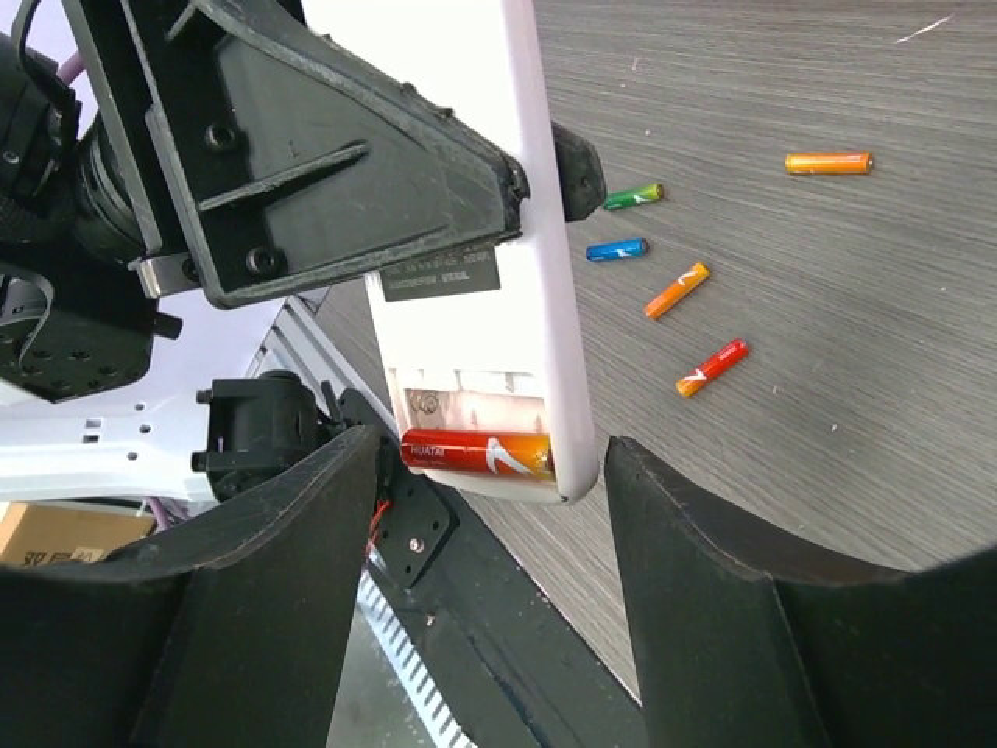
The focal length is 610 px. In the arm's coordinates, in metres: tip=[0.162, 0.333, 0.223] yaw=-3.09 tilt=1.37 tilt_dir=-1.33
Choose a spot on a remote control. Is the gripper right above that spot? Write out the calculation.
Remote control: pixel (468, 335)
Going straight down, the gripper lands at: (489, 447)
Offset right in the picture ≈ 0.017 m, ignoring height (the point only appears left of the landing spot because of the viewpoint)
Offset up in the picture ≈ 0.014 m
Picture right, in the arm's axes = (cos(yaw), sin(yaw)) = (cos(-3.09), sin(-3.09)) = (-0.999, -0.052)
Picture up, in the arm's axes = (-sin(yaw), cos(yaw)) = (0.052, -0.999)
Move = offset right × picture right + offset up × picture up = 0.017 × (-0.999, -0.052) + 0.014 × (0.052, -0.999) = (-0.016, -0.015) m
Goal = tip + move = (0.162, 0.333) + (-0.016, -0.015) = (0.146, 0.318) m
Distance to move = √((-0.016)² + (-0.015)²) = 0.022 m
Lined up (within 0.02 m)? 0.022 ≥ 0.02, so no
